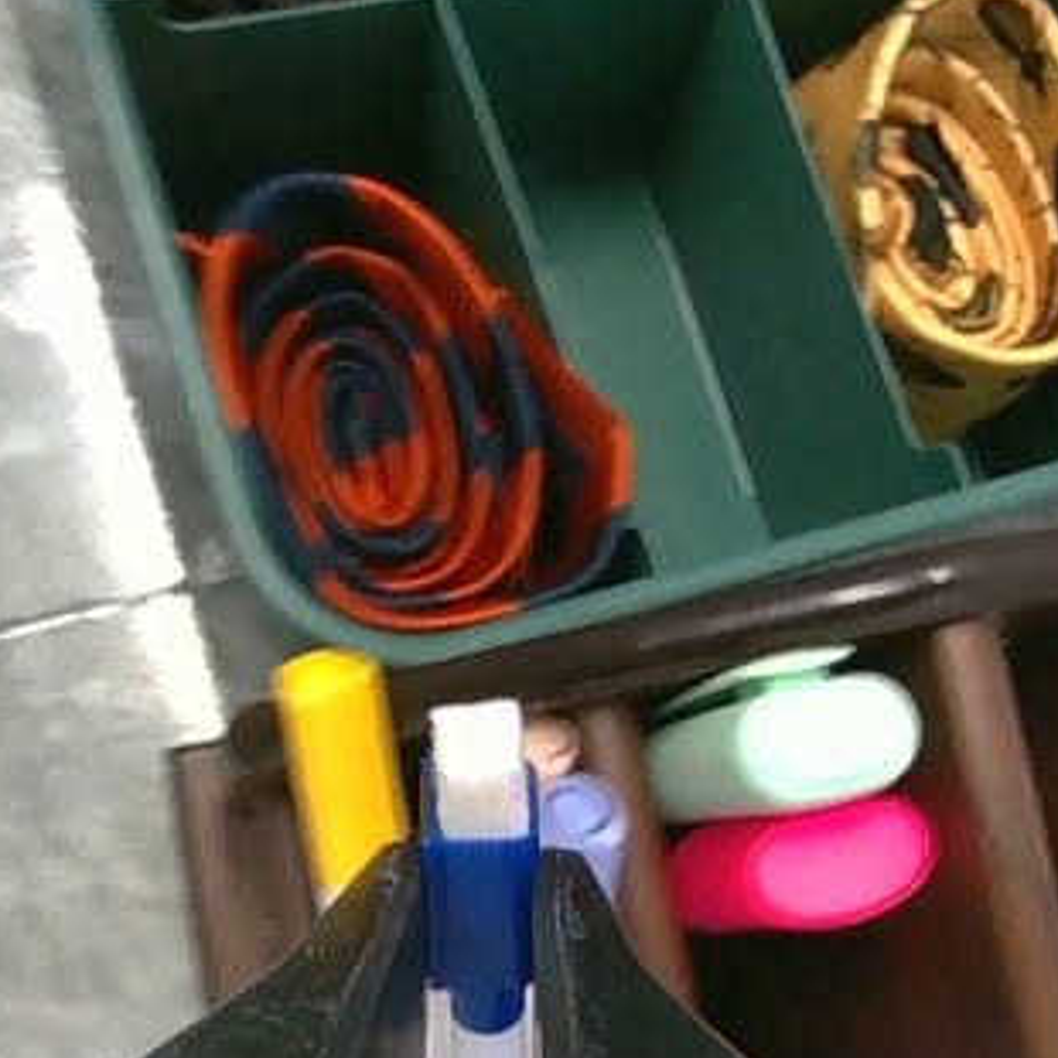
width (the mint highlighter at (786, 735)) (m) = 0.019
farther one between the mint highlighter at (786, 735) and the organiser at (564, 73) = organiser
